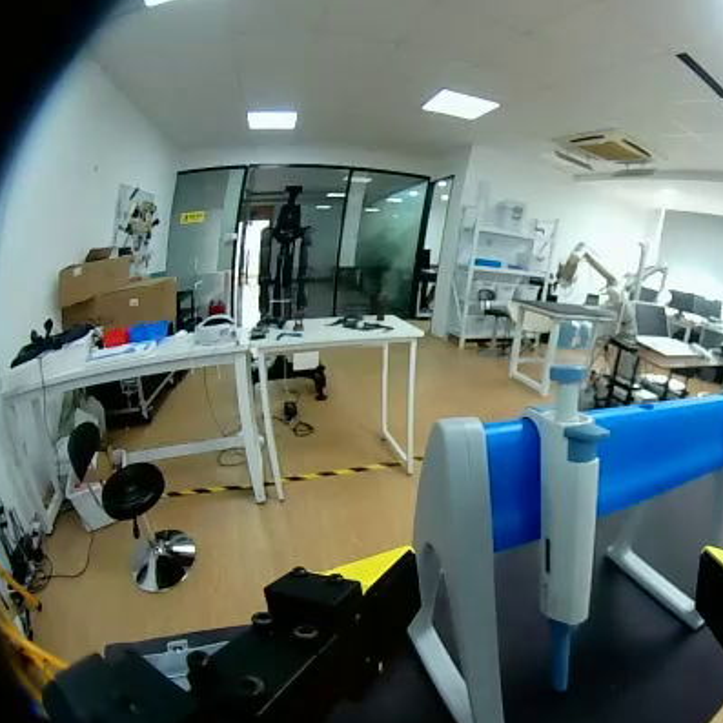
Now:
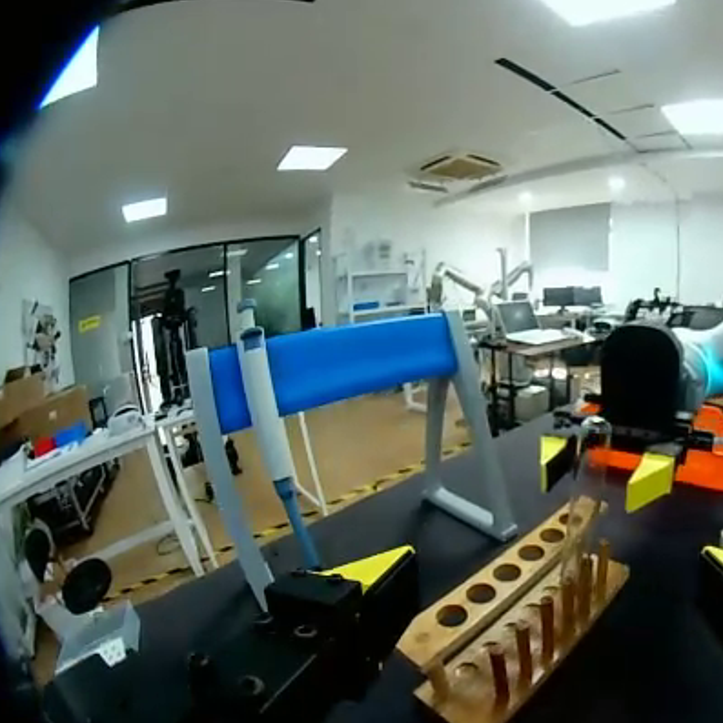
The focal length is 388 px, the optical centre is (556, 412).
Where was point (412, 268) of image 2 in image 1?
[541, 236]
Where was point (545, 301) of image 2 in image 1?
[669, 304]
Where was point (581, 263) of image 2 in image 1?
[707, 272]
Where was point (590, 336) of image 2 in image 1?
[716, 358]
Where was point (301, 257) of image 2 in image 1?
[427, 199]
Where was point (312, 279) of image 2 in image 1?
[434, 222]
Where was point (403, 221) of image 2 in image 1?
[540, 187]
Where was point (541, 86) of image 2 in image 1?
[717, 91]
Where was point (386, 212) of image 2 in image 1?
[525, 175]
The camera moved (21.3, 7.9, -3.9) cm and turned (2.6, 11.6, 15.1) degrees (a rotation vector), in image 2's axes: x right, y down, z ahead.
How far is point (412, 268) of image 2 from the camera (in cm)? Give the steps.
Same point in image 1: (541, 236)
Lens distortion: too large to triangulate
Depth by eye ~ 468.0 cm
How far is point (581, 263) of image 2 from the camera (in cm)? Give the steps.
Same point in image 1: (707, 272)
Lens distortion: too large to triangulate
Depth by eye ~ 579.2 cm
